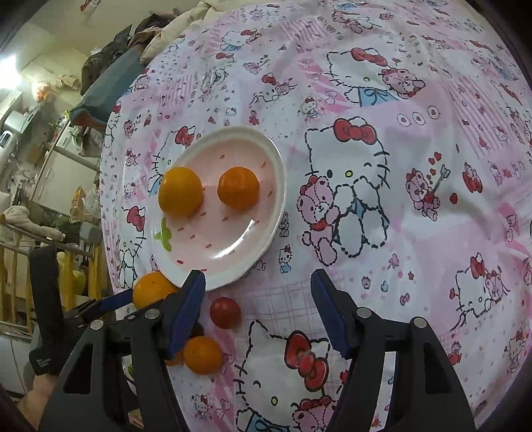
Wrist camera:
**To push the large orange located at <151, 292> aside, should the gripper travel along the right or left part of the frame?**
left

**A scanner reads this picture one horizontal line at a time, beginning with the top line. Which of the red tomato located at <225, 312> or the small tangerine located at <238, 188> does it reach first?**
the small tangerine

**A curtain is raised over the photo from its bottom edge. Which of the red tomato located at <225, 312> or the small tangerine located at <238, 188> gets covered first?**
the red tomato

